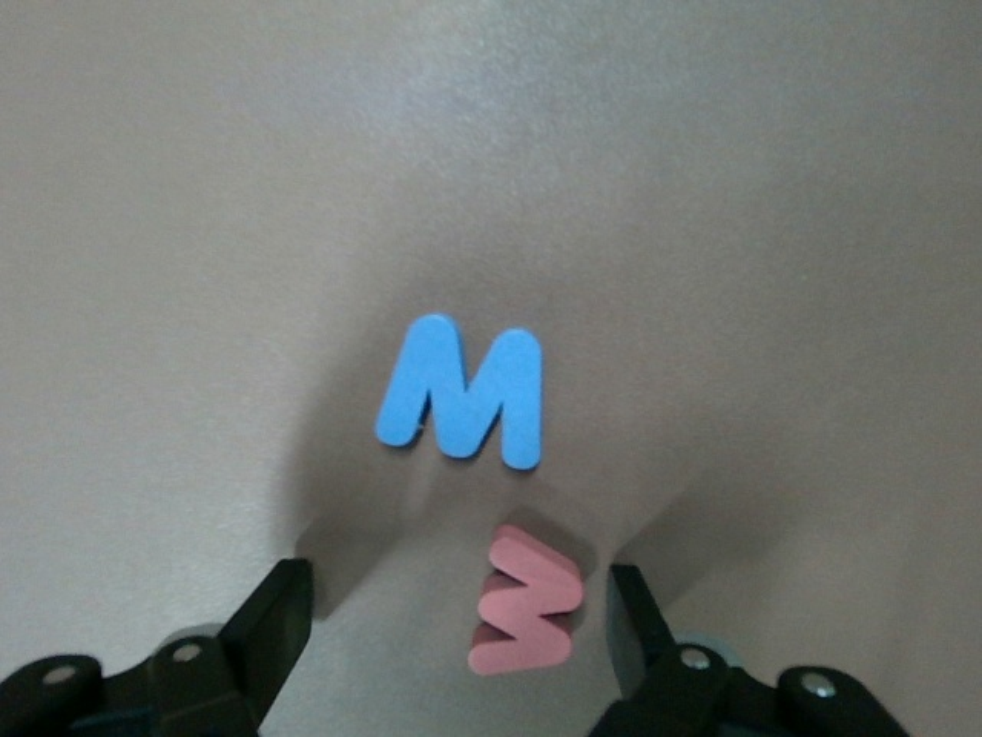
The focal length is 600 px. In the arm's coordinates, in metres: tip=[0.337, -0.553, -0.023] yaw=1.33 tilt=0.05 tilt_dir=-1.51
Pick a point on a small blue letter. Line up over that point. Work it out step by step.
Small blue letter: at (431, 369)
Spot straight below the gripper: (458, 600)
Error right in the image: about -0.002 m
Error up in the image: about 0.066 m
Image right, in the arm's axes = (cos(yaw), sin(yaw)) = (cos(1.33), sin(1.33)) = (0.238, 0.971)
Image up, in the arm's axes = (-sin(yaw), cos(yaw)) = (-0.971, 0.238)
Move = error right * image right + error up * image up = -0.002 * (0.238, 0.971) + 0.066 * (-0.971, 0.238) = (-0.065, 0.014) m
New position = tip + move = (0.337, -0.553) + (-0.065, 0.014) = (0.272, -0.539) m
Length of the move = sqrt((-0.065)^2 + 0.014^2) = 0.066 m
Lined up to begin with (within 0.02 m)? 0.066 >= 0.02, so no
